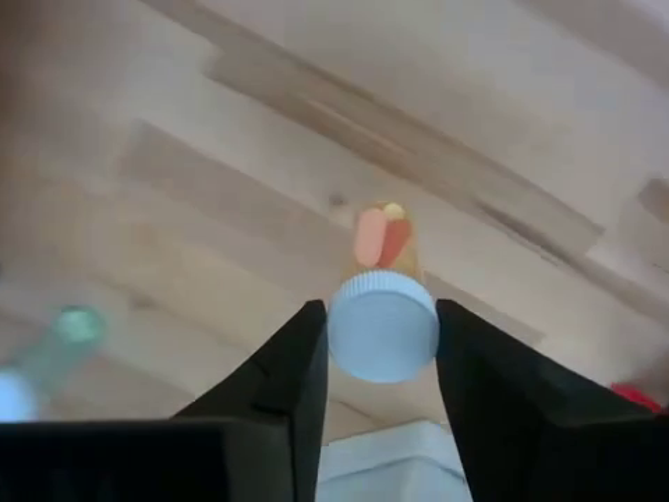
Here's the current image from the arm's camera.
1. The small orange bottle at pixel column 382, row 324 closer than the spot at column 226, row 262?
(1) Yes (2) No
1
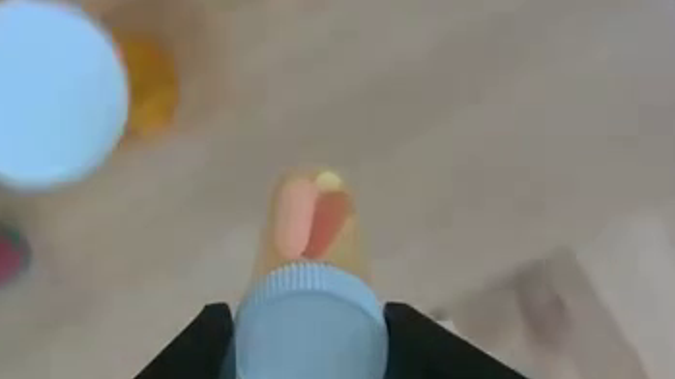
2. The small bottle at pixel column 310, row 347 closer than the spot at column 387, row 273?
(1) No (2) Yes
2
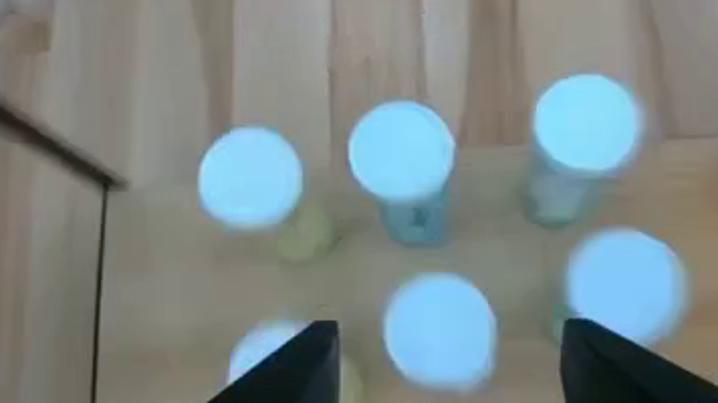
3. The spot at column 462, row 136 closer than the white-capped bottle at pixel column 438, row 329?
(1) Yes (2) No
2
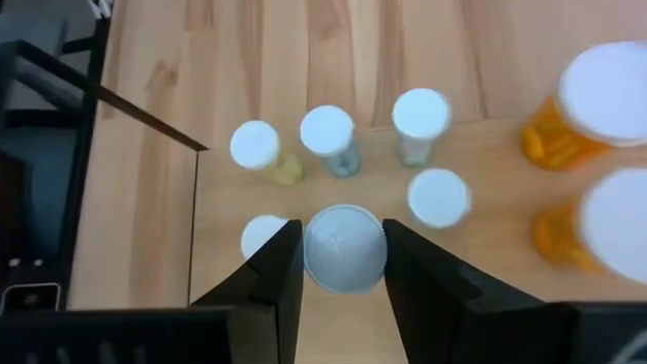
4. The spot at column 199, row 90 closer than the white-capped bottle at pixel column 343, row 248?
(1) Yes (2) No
2
